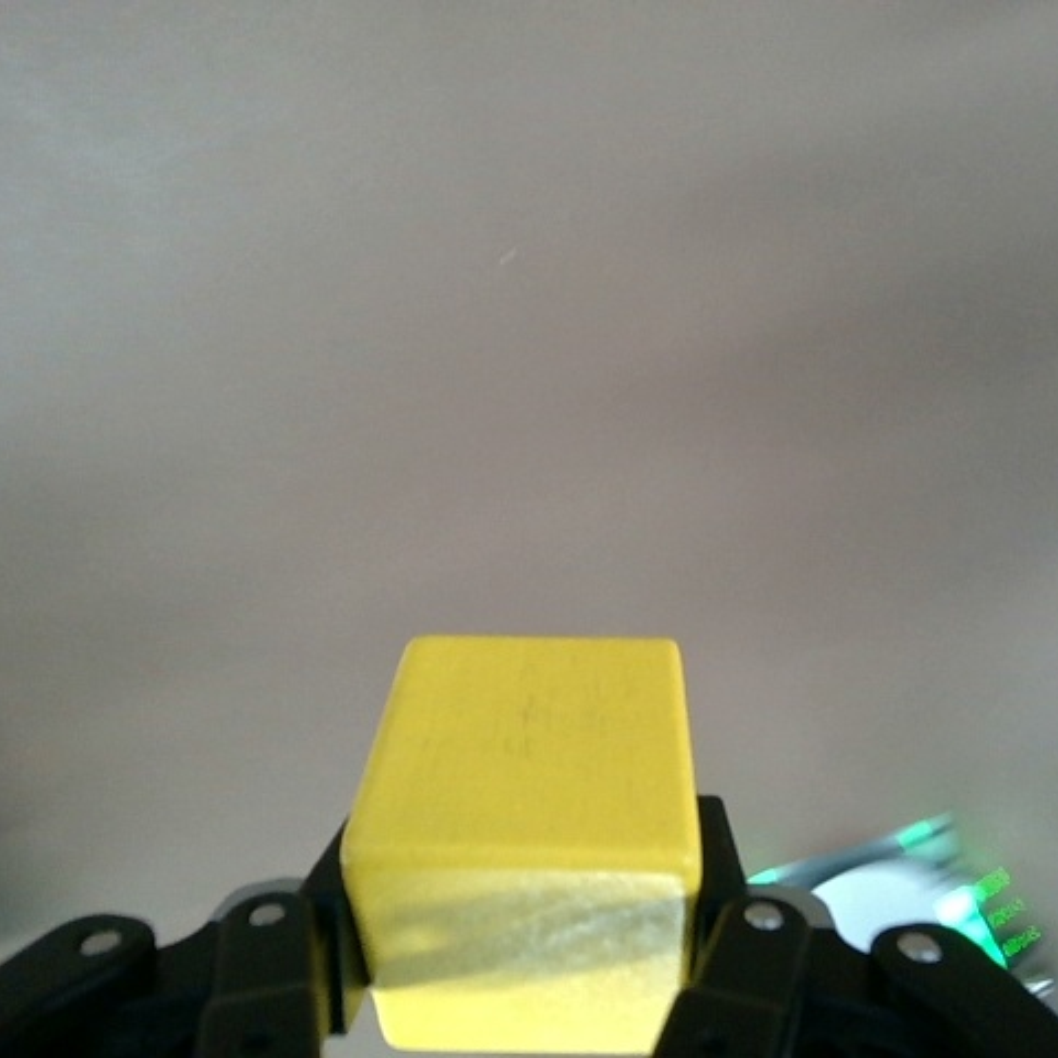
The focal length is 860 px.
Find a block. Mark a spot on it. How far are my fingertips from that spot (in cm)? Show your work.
Where the fingertips would meet: at (546, 843), depth ≈ 16.4 cm
Block: at (521, 843), depth ≈ 11.6 cm
Forward = object depth - fingertip depth = 11.6 - 16.4 = -4.8 cm
Right of the fingertips ≈ 0.0 cm
Down from the fingertips ≈ -1.7 cm
Straight-line distance = √(forward² + right² + down²) = √((-4.8)² + 0.0² + (-1.7)²) = 5.1 cm
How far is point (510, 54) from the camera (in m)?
0.425
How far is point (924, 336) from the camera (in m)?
0.513
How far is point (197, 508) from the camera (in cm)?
51.4
